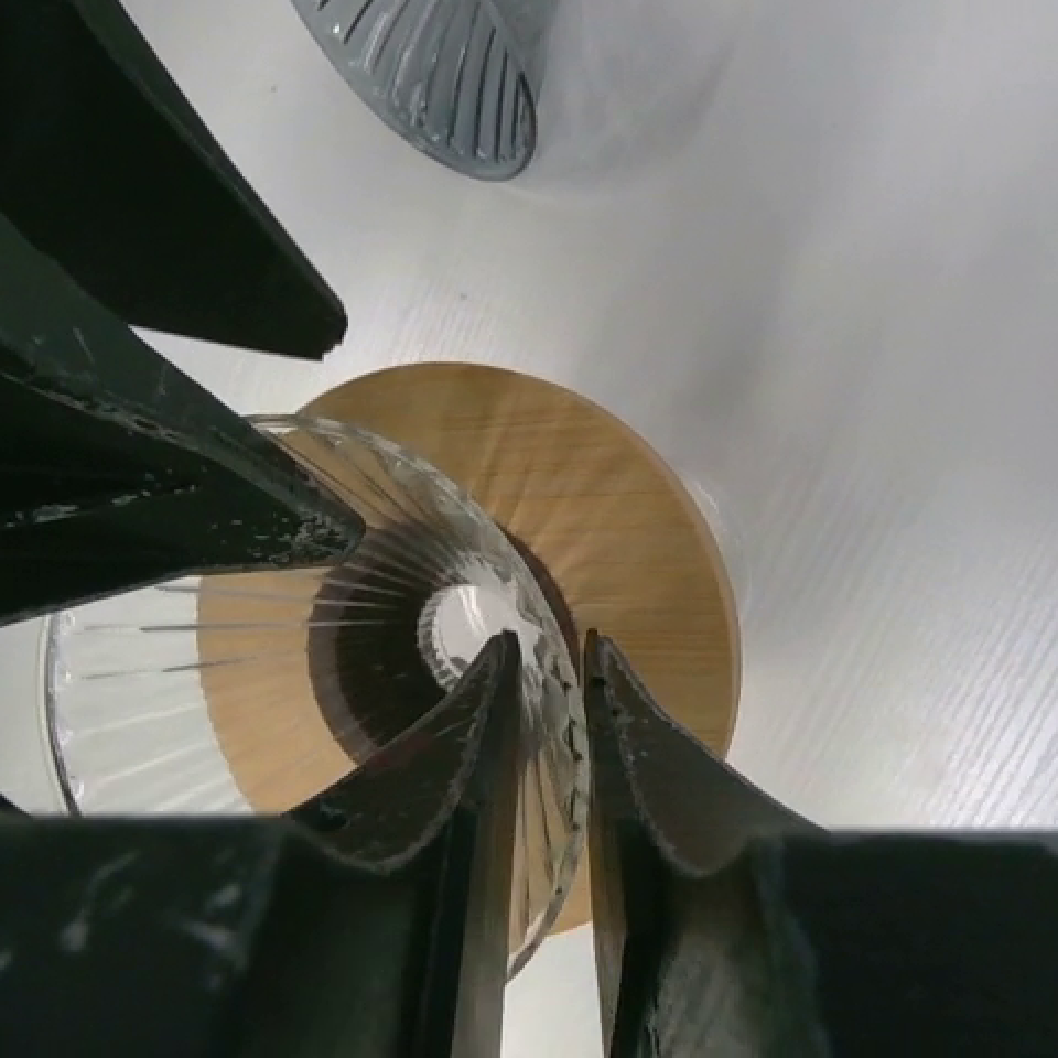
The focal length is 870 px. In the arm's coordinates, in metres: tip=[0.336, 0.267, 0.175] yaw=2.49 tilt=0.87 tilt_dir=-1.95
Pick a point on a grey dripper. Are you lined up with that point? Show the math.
Grey dripper: at (448, 71)
Where the gripper would land if lowered straight down: (574, 643)
Error right in the picture ~ -0.094 m
Error up in the picture ~ 0.183 m
Picture right, in the arm's axes = (cos(yaw), sin(yaw)) = (cos(2.49), sin(2.49)) = (-0.795, 0.606)
Picture up, in the arm's axes = (-sin(yaw), cos(yaw)) = (-0.606, -0.795)
Move = error right * picture right + error up * picture up = -0.094 * (-0.795, 0.606) + 0.183 * (-0.606, -0.795) = (-0.036, -0.202) m
Goal = tip + move = (0.336, 0.267) + (-0.036, -0.202) = (0.300, 0.065) m
Length of the move = sqrt((-0.036)**2 + (-0.202)**2) = 0.205 m
Lined up (within 0.02 m)? 0.205 >= 0.02, so no
